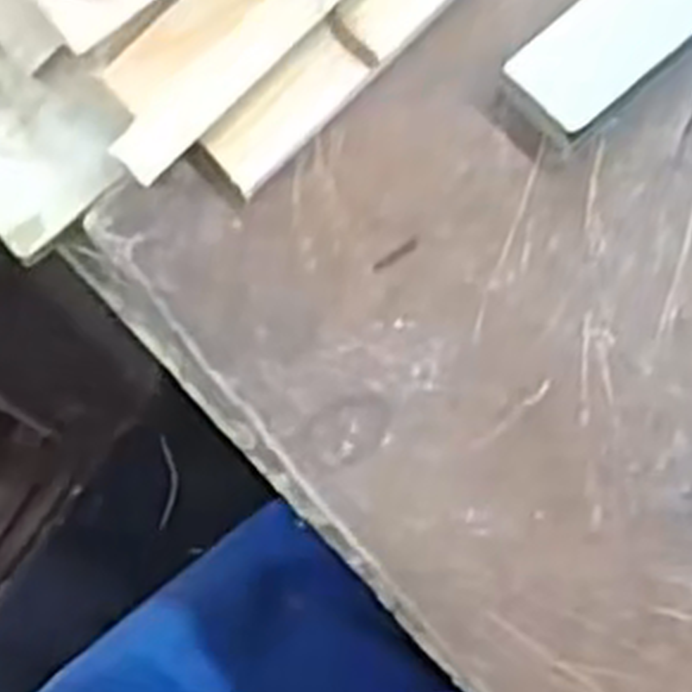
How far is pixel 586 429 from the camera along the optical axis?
415 mm

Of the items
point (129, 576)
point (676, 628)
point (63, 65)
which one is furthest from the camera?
point (129, 576)

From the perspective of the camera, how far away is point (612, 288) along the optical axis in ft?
1.394

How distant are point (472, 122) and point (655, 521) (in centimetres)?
14.0

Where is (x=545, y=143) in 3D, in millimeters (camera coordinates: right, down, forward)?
(63, -64, 436)

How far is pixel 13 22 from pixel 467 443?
0.676 ft

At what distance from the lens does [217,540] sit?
0.536 metres

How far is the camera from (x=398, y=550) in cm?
41.2

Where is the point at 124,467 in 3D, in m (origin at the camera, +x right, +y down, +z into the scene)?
(-0.093, 0.051, 0.553)

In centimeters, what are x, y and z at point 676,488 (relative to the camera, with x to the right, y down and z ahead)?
(10.1, 4.4, 41.0)

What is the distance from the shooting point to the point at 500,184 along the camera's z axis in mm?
435

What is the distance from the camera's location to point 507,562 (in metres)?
0.408

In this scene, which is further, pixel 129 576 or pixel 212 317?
pixel 129 576

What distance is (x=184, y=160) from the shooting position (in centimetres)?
43.5

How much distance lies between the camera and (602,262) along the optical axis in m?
0.427

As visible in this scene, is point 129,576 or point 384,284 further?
point 129,576

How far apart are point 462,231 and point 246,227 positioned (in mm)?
69

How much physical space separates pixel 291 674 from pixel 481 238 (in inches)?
7.15

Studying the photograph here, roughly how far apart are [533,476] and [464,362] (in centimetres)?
4.2

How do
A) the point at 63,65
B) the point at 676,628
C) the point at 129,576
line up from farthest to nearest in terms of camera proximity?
1. the point at 129,576
2. the point at 63,65
3. the point at 676,628

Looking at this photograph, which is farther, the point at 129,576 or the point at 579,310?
the point at 129,576

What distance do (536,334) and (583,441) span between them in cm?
3.7

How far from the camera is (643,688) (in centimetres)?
39.8
